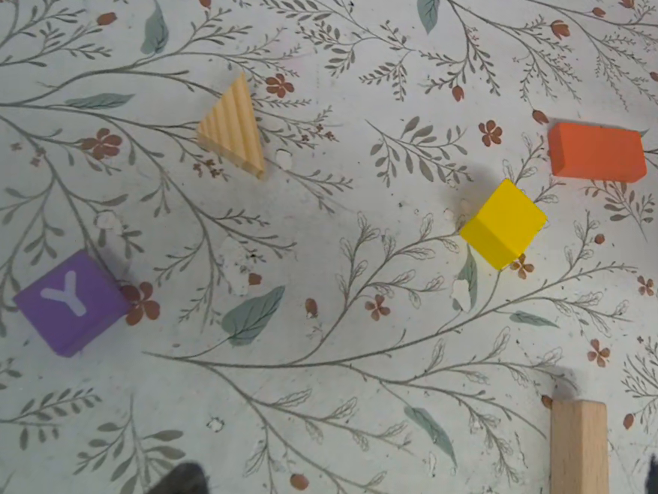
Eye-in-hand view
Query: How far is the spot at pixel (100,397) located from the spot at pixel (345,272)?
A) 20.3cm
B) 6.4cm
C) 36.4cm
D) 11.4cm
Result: D)
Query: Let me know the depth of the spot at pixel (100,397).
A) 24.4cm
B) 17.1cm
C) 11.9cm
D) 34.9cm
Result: A)
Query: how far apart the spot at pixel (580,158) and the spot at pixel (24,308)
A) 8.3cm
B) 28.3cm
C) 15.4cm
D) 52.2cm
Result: B)
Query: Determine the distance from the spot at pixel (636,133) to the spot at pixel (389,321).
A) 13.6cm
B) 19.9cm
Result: B)
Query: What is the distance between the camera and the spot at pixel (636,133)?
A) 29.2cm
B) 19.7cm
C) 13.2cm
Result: A)
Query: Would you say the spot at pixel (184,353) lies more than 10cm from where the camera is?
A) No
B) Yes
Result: B)
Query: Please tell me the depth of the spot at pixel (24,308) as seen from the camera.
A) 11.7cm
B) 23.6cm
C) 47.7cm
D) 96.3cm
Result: B)
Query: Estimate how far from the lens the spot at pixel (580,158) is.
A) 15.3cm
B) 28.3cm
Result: B)
